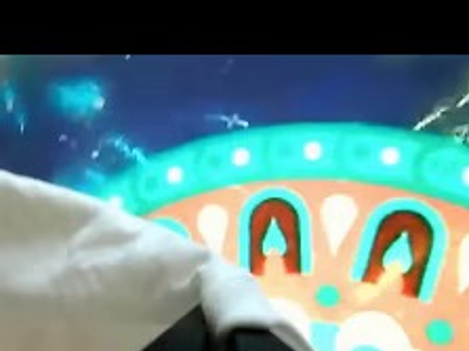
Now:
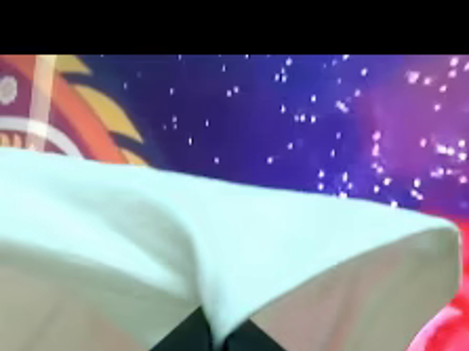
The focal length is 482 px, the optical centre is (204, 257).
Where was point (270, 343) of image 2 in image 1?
on the gripper
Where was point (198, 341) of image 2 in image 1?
on the gripper
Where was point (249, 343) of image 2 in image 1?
on the gripper
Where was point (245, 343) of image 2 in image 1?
on the gripper
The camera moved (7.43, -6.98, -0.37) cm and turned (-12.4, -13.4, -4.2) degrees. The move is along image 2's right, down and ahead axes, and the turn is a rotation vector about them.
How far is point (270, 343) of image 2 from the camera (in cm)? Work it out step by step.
In image 1: it moves with the camera, so can't triangulate
Depth by eye ≈ 13.1 cm
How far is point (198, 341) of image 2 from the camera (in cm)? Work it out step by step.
In image 1: it moves with the camera, so can't triangulate
Depth by eye ≈ 13.0 cm
